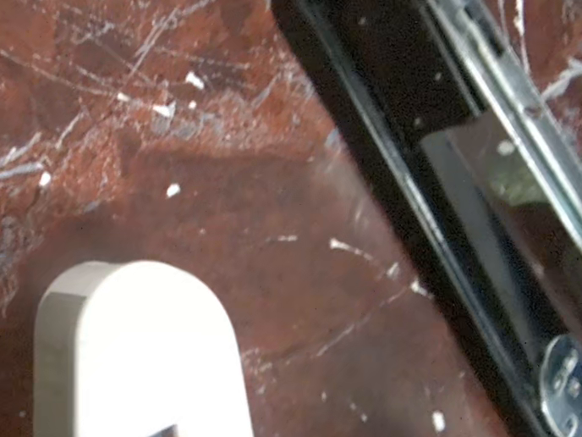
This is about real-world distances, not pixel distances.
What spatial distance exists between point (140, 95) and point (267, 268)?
50 mm

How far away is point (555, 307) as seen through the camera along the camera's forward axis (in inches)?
7.73

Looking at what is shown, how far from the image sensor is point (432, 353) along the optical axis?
0.182 m

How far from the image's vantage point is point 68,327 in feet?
0.291

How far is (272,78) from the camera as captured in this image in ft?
0.500

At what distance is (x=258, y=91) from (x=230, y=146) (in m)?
0.016

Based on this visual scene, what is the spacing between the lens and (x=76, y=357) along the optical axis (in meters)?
0.086

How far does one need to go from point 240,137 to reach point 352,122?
3.3cm

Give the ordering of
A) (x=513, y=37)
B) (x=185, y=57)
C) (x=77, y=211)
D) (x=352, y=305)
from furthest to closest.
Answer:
1. (x=513, y=37)
2. (x=352, y=305)
3. (x=185, y=57)
4. (x=77, y=211)

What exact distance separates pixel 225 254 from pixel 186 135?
2.8 centimetres

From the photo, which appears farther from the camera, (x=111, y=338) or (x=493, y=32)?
(x=493, y=32)

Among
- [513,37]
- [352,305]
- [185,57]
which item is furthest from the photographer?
[513,37]

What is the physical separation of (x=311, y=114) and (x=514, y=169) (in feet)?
0.154

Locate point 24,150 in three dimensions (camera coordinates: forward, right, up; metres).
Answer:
(0.107, -0.054, 0.013)

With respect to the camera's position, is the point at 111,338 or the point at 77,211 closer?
the point at 111,338

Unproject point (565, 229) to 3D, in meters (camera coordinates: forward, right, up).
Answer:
(0.164, 0.059, -0.002)

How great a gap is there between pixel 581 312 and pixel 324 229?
0.212ft

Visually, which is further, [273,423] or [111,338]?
[273,423]

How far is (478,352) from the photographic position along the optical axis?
18.8cm

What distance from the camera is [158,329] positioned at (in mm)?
95

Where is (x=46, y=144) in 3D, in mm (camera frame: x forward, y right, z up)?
(111, -50, 14)

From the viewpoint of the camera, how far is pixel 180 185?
0.132 metres

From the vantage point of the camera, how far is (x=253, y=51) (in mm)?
149
